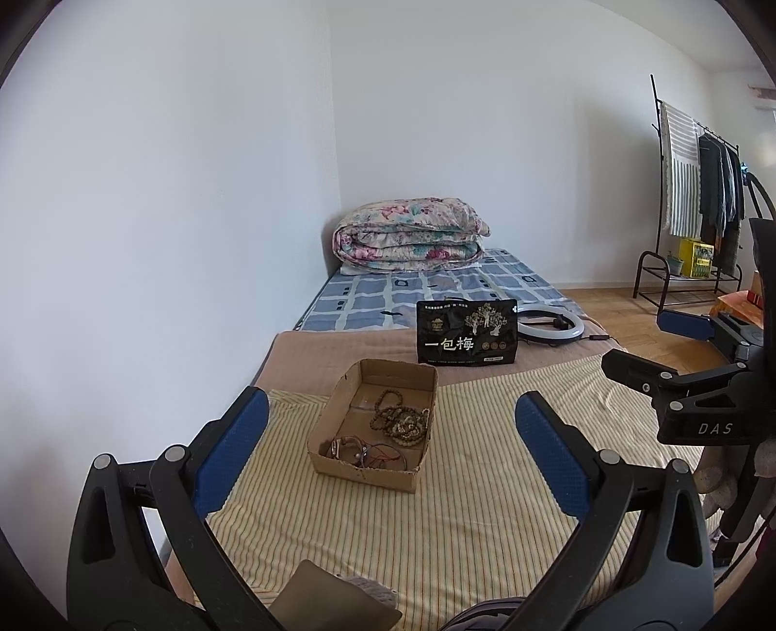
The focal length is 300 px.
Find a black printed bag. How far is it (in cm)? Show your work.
Position in the image: (456, 331)
Edge pixels: (467, 301), (467, 365)
Apparent span = 365 − 301 = 64 px
Actual span ≈ 15.0 cm
Depth = focal length × actual span / apparent span = 300 × 15.0 / 64 = 70.3 cm
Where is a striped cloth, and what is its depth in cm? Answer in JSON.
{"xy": [480, 531], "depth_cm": 30.2}
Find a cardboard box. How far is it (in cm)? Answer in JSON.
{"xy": [348, 412], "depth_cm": 54.3}
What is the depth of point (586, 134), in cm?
147.7
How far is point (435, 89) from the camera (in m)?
1.46
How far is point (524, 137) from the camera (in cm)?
154.5
